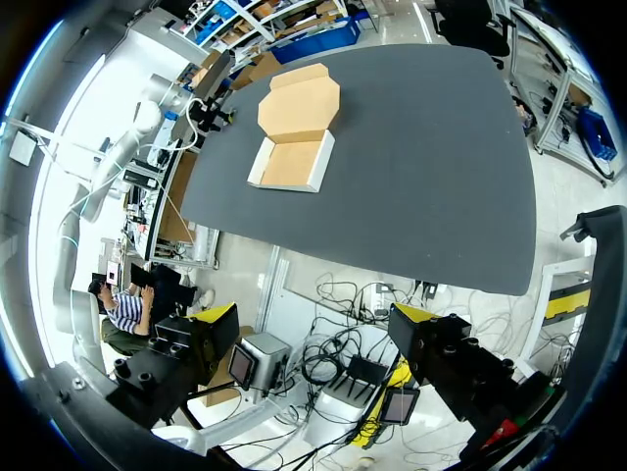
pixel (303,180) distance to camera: 46.6 cm
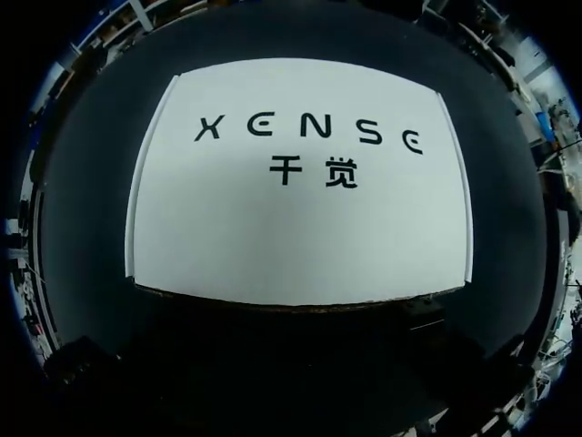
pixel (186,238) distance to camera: 8.1 cm
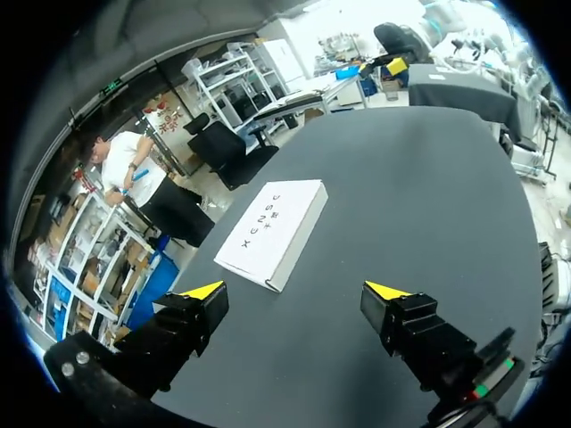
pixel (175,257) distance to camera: 203.7 cm
